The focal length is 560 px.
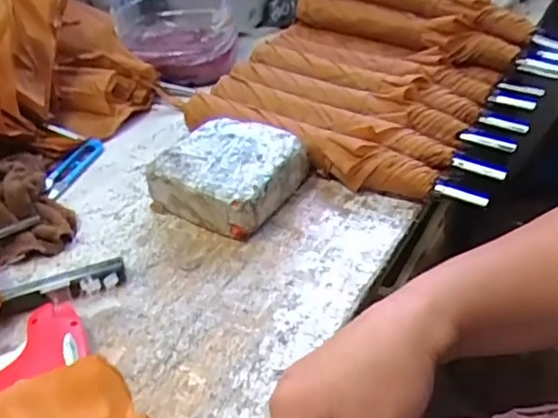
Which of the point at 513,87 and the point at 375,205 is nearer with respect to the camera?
the point at 375,205

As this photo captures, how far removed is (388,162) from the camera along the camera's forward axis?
0.540 meters

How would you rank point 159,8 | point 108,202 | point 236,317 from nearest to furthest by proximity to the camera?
point 236,317 < point 108,202 < point 159,8

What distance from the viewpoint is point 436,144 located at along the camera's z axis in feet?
1.843

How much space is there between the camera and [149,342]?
43.7 centimetres

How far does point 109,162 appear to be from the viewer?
63.1 cm

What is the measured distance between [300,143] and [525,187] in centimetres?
87.7

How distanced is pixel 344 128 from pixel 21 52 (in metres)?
0.367

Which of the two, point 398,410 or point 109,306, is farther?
point 109,306

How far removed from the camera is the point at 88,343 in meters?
0.425

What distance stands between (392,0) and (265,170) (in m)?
0.335

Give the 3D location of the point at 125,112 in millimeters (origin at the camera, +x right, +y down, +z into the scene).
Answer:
(-186, -118, 681)

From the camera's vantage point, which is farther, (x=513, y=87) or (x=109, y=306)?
(x=513, y=87)

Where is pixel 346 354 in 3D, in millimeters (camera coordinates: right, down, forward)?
(33, 71, 273)

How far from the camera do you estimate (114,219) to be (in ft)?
1.827

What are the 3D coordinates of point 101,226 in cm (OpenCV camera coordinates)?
(-17.4, 1.8, 54.8)

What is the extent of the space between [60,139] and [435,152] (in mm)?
408

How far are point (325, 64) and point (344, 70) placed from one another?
0.032m

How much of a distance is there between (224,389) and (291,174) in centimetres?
22.2

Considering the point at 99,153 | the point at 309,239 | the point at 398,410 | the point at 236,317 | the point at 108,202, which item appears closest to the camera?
the point at 398,410

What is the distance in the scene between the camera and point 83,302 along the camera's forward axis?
0.458 meters

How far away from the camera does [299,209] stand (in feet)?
1.793

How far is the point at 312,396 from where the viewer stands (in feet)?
0.880
